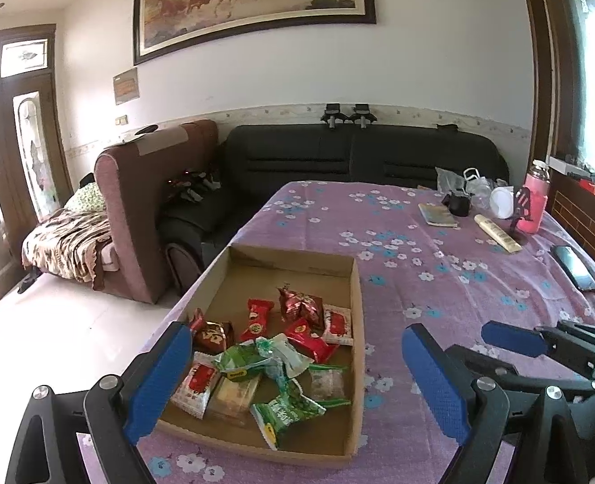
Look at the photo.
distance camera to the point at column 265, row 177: 1660mm
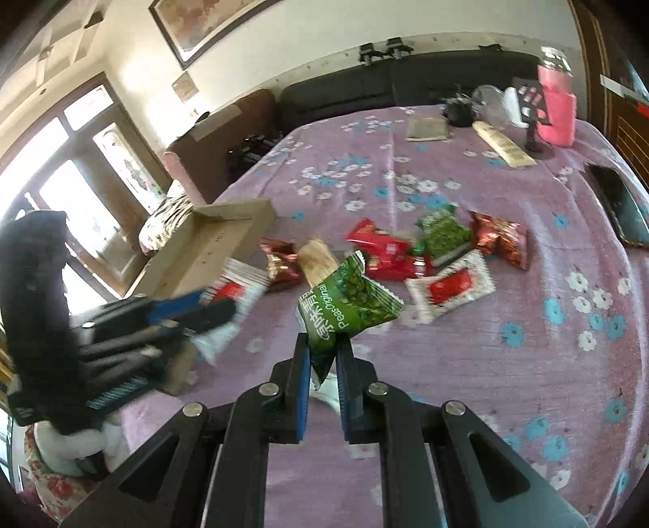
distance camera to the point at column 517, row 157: 250mm
